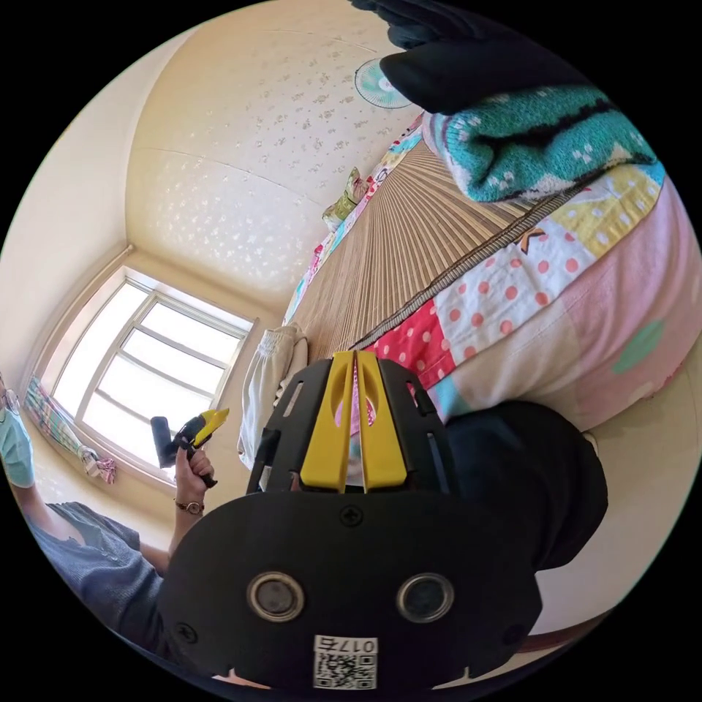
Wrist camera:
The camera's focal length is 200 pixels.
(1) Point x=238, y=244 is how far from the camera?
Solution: 155 centimetres.
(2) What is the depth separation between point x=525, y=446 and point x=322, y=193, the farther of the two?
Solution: 111 centimetres.
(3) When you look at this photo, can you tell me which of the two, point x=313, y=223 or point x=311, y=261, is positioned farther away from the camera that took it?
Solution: Point x=311, y=261.
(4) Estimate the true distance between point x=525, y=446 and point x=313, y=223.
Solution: 179 centimetres.
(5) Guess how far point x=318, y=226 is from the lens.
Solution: 144 centimetres.
